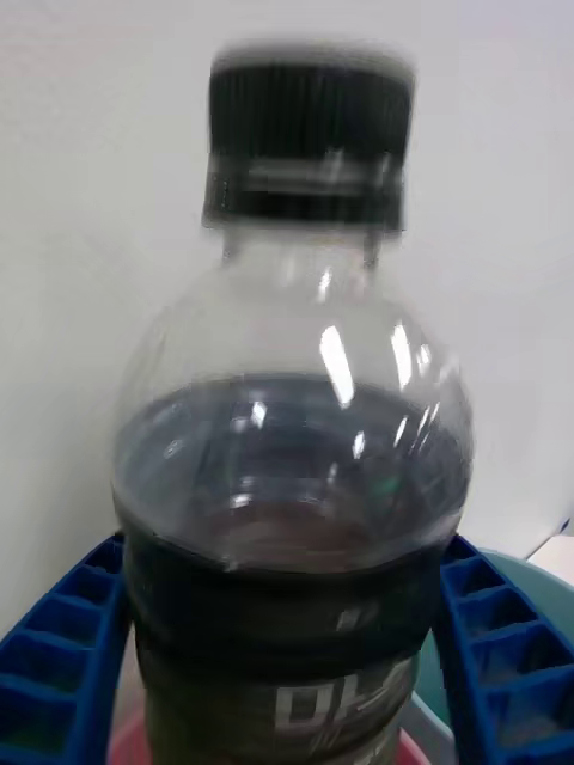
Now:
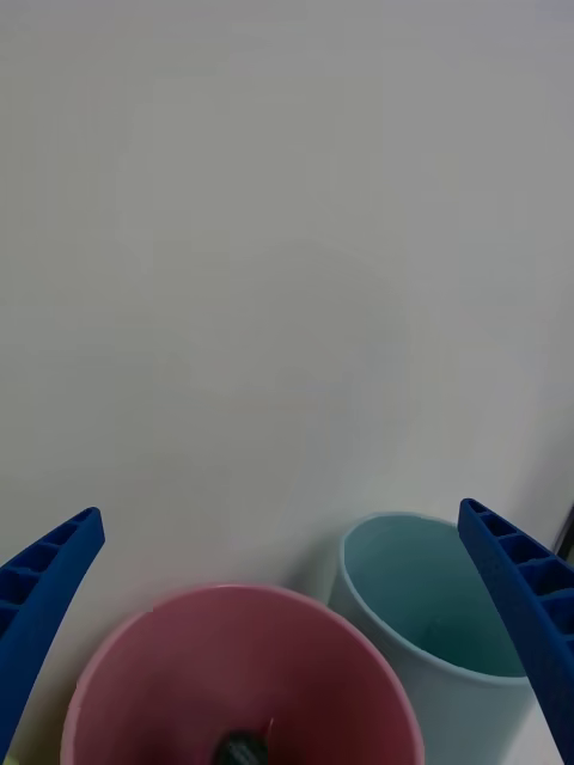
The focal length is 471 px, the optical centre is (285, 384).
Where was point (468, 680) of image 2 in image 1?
out of view
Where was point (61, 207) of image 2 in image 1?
out of view
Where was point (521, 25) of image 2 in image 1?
out of view
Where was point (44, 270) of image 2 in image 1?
out of view
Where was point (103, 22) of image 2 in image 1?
out of view
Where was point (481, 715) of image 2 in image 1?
out of view
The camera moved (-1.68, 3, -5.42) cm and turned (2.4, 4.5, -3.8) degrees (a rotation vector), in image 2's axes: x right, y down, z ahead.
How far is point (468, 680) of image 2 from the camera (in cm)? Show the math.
Match in image 1: out of view, so can't triangulate
Estimated depth ≈ 27.1 cm
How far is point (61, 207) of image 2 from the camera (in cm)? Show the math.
Match in image 1: out of view, so can't triangulate
Estimated depth ≈ 17.7 cm
